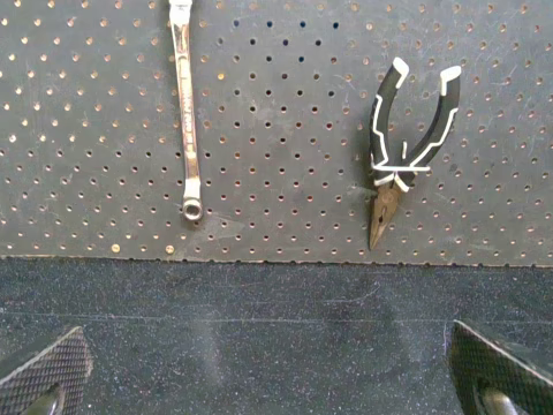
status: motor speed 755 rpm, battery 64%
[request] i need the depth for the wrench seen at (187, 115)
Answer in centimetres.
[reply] 30.7 centimeters
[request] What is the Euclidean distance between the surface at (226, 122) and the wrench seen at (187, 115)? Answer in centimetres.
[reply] 3.3 centimeters
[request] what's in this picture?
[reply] a wrench and a pair of black and white handled pliers against a grey perforated board, with a dark speckled surface below and two gripper fingers at the bottom corners.
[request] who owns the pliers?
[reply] can't tell from the photo
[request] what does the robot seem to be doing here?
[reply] it looks like it's handling or sorting hand tools at a board, though nothing is gripped yet.
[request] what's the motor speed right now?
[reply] 755 rpm
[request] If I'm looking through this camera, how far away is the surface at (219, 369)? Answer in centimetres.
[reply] 25.9 centimeters
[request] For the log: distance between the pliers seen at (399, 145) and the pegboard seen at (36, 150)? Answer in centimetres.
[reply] 31.6 centimeters
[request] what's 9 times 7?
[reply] 63
